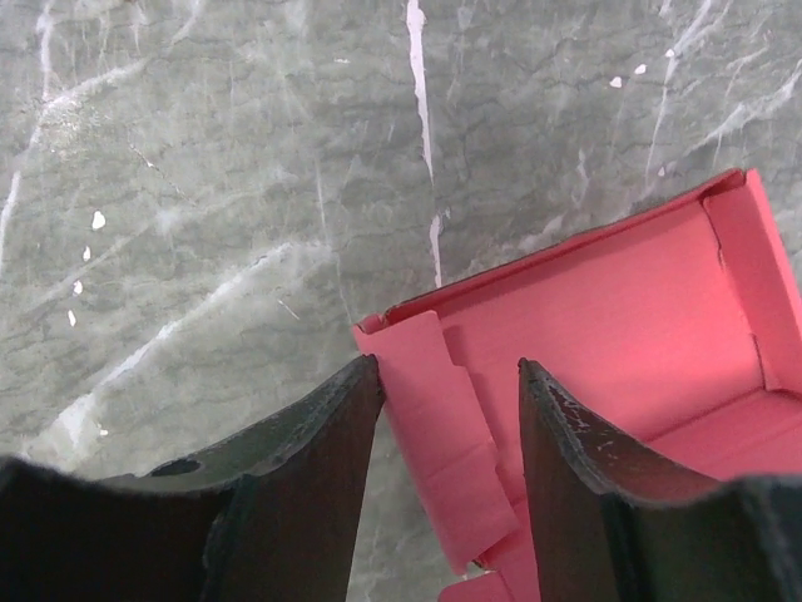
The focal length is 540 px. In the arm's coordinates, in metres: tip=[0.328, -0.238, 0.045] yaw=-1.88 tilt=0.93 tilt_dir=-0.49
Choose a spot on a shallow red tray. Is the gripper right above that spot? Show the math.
Shallow red tray: pixel (653, 307)
Spot straight below the gripper: (441, 364)
Gap right in the image: about 0.078 m
Gap up in the image: about 0.018 m
Image right, in the arm's axes = (cos(yaw), sin(yaw)) = (cos(-1.88), sin(-1.88)) = (-0.304, -0.953)
Image up, in the arm's axes = (-sin(yaw), cos(yaw)) = (0.953, -0.304)
Move = gap right * image right + gap up * image up = 0.078 * (-0.304, -0.953) + 0.018 * (0.953, -0.304) = (-0.007, -0.080) m
Target = tip + move = (0.328, -0.238) + (-0.007, -0.080) = (0.321, -0.318) m
Length of the move = sqrt((-0.007)^2 + (-0.080)^2) = 0.080 m
Lined up (within 0.02 m)? 0.080 >= 0.02, so no
